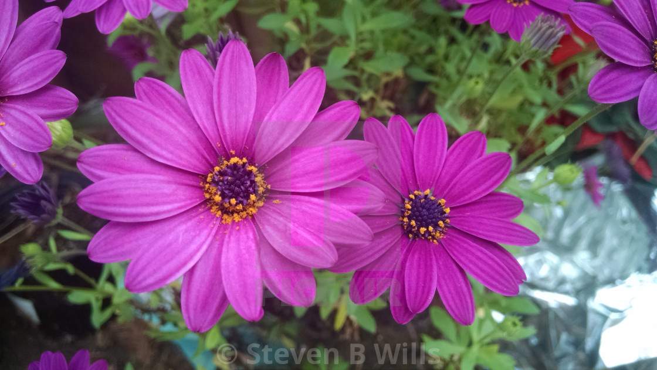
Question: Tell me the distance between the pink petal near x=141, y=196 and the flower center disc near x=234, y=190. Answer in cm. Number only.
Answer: 2.0

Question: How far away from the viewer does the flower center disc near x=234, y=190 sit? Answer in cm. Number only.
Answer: 9.5

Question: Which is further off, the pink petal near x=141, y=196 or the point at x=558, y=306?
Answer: point at x=558, y=306

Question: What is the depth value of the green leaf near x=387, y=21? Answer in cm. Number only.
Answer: 14.6

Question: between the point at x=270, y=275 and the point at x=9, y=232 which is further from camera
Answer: point at x=9, y=232

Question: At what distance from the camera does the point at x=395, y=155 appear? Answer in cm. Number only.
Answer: 10.0

